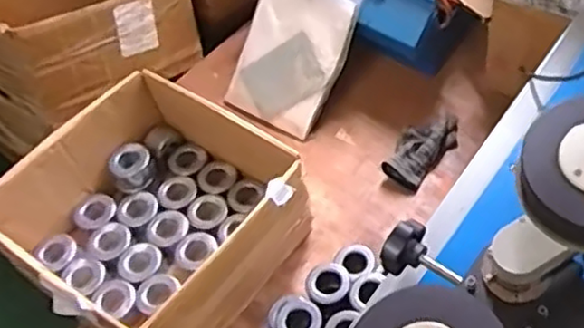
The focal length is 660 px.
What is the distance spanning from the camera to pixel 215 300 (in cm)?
87.9

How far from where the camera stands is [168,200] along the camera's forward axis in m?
1.059

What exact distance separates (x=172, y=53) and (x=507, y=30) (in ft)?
1.960

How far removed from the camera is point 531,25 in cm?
97.3

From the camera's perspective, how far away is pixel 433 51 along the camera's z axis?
1105mm

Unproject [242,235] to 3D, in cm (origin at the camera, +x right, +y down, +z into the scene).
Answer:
(-5.9, 9.0, 85.6)

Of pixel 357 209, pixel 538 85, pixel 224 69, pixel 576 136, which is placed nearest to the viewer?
pixel 576 136

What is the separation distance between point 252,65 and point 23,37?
34.6 centimetres

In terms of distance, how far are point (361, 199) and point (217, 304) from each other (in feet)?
0.982

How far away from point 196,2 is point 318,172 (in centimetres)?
39.5

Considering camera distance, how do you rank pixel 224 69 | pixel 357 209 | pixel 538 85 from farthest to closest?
pixel 224 69 → pixel 357 209 → pixel 538 85

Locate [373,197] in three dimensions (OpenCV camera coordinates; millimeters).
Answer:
(134, 53, 1056)

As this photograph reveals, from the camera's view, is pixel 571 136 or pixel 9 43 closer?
pixel 571 136

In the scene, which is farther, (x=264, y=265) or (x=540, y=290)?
(x=264, y=265)

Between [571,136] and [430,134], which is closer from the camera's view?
[571,136]

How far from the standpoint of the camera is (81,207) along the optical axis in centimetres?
106.6

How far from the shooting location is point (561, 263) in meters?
0.616

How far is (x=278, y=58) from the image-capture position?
1137 millimetres

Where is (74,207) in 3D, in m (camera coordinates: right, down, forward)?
(-0.319, 0.066, 1.058)

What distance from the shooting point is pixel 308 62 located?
1113mm

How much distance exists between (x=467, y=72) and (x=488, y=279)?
0.607m

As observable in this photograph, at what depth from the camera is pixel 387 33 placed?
107.7 centimetres

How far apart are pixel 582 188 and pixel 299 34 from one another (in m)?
0.687
